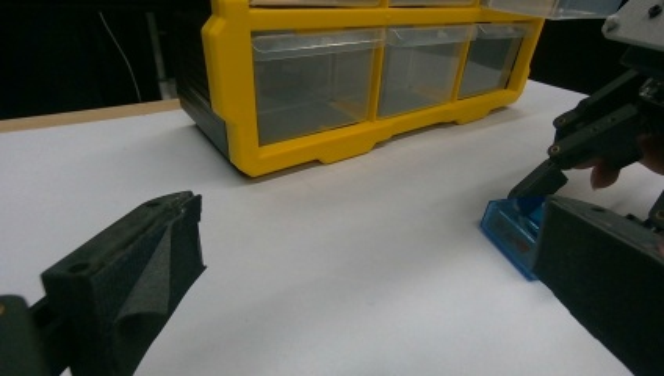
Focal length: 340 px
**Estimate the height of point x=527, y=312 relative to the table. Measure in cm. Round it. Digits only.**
0

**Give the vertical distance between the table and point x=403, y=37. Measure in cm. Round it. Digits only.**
10

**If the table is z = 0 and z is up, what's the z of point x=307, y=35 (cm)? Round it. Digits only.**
11

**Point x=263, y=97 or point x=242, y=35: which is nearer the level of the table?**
point x=263, y=97

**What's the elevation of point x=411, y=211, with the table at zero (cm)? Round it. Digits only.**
0

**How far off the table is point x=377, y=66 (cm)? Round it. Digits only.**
8

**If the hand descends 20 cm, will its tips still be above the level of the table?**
no

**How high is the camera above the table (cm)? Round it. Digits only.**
14

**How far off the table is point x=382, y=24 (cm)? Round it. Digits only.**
11

